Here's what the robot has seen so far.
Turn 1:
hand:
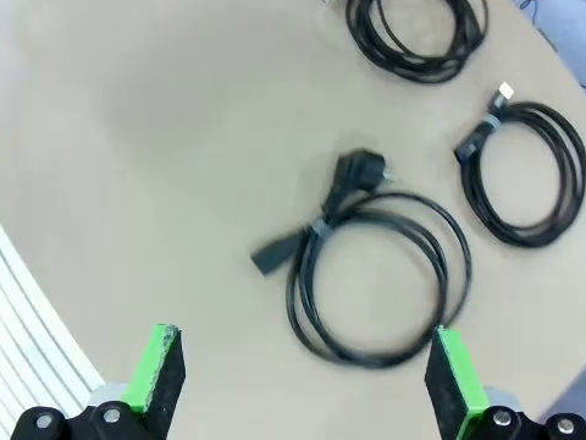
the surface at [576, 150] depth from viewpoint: 408 mm.
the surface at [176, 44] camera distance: 412 mm.
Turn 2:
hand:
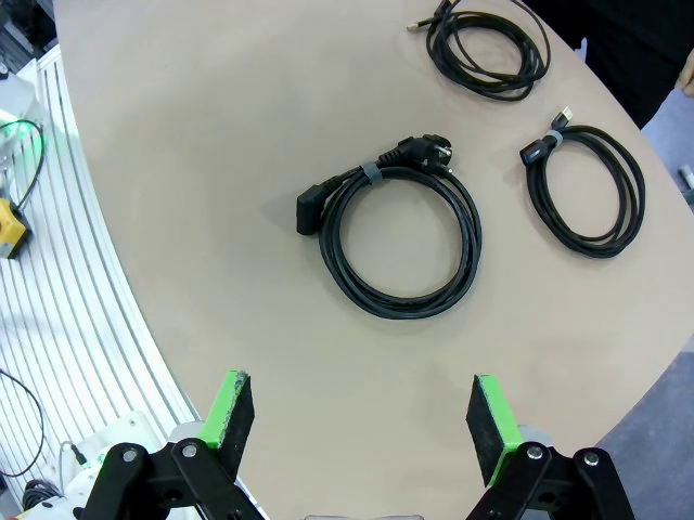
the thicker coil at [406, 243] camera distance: 361 mm.
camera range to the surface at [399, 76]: 394 mm.
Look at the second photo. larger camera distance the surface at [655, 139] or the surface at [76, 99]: The surface at [655, 139].
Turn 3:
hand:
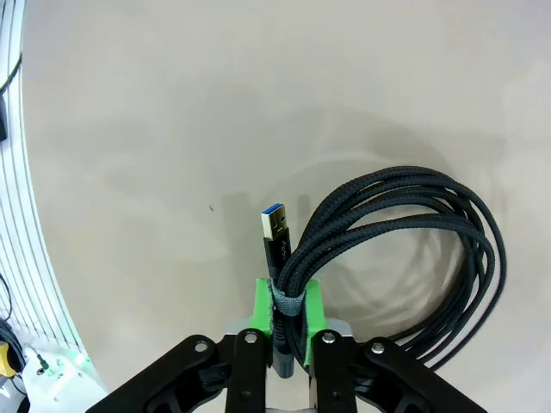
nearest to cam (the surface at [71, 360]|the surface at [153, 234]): The surface at [153, 234].
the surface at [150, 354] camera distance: 221 mm.
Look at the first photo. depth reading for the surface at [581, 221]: 416 mm.
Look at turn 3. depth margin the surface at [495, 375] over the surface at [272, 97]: 55 mm.
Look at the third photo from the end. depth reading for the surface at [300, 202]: 405 mm.
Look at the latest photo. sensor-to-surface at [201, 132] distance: 158 mm.
